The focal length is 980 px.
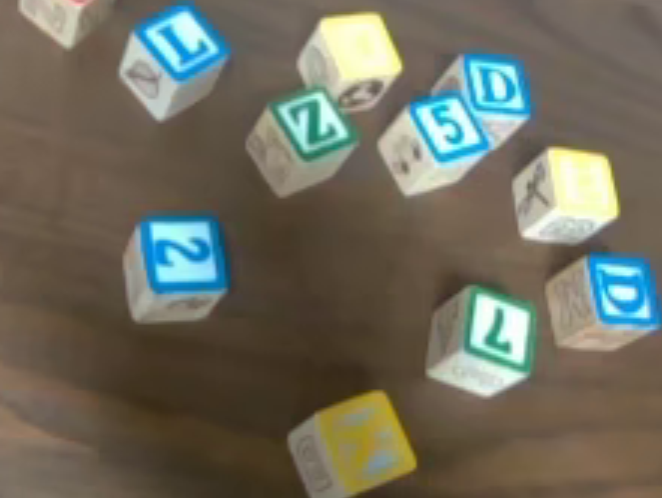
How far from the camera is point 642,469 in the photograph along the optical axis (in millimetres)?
427

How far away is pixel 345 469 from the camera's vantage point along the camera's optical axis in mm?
343

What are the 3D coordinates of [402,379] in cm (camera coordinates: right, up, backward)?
(2.7, -5.3, -40.0)

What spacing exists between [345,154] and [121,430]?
0.479ft

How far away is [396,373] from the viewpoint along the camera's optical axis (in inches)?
15.76

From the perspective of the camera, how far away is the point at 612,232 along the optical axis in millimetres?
479

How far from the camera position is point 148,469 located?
0.34 m

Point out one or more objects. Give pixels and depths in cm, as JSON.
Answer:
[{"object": "yellow block", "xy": [351, 445], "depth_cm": 34.6}]

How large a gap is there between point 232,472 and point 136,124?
0.15m

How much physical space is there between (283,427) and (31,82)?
17.4cm

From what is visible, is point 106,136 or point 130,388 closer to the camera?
point 130,388

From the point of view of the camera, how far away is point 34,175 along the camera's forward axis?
37.3 centimetres

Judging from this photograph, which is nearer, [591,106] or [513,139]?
[513,139]

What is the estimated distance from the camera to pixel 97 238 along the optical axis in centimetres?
37.3

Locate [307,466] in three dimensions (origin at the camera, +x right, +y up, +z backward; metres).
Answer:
(-0.010, -0.080, -0.360)

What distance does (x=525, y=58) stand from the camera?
50.6 centimetres

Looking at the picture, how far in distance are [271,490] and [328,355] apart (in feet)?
0.20

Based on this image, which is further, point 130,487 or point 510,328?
point 510,328
